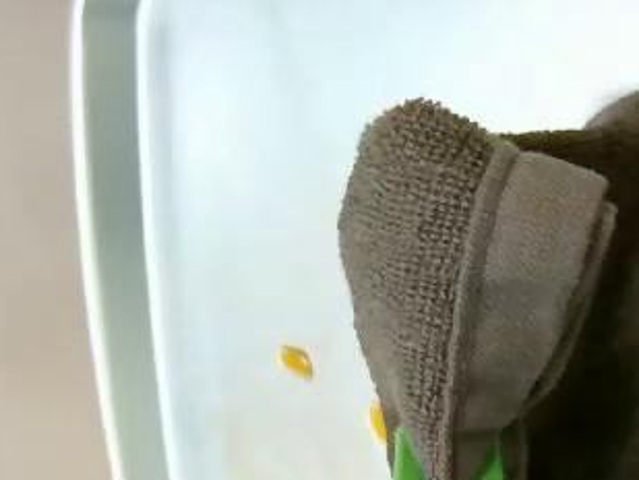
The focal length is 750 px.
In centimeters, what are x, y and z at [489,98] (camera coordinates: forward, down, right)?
(21.6, -4.2, 4.9)

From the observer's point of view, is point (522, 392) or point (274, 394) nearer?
point (522, 392)

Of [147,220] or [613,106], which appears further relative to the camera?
[147,220]

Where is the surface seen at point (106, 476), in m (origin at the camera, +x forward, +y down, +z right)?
(0.436, 0.143, -0.133)

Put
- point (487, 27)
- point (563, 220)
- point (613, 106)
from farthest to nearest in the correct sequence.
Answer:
1. point (487, 27)
2. point (613, 106)
3. point (563, 220)

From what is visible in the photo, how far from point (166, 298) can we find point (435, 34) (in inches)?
7.16

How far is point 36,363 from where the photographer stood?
467mm

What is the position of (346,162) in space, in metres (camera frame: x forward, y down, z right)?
(0.257, -0.026, 0.009)

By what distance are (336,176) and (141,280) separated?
12.7 centimetres

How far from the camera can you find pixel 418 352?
118 millimetres

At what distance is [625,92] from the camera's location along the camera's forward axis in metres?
0.187

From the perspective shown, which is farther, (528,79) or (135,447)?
(135,447)

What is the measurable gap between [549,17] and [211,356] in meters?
0.206

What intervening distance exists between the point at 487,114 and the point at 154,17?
0.166 meters

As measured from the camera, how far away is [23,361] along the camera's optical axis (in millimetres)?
481

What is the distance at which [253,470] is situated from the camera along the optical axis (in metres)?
0.326

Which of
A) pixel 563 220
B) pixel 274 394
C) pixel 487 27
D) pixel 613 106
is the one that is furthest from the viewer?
pixel 274 394

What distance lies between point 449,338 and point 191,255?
22.2cm

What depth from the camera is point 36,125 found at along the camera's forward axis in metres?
0.406

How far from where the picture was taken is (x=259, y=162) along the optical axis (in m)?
0.286

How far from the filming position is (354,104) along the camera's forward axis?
0.250 meters

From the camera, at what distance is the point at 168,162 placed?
1.059 ft

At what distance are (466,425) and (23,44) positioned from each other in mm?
375
